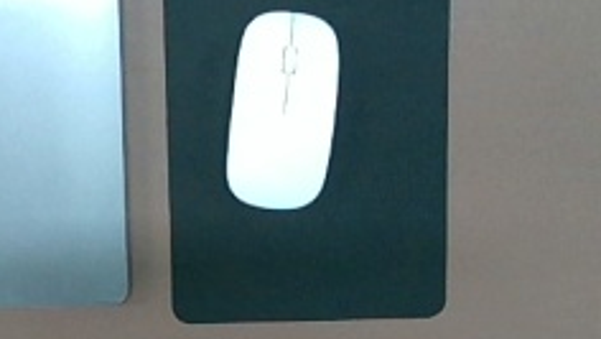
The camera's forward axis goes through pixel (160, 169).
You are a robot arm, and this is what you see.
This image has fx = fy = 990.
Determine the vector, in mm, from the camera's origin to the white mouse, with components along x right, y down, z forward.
(72, -47, 569)
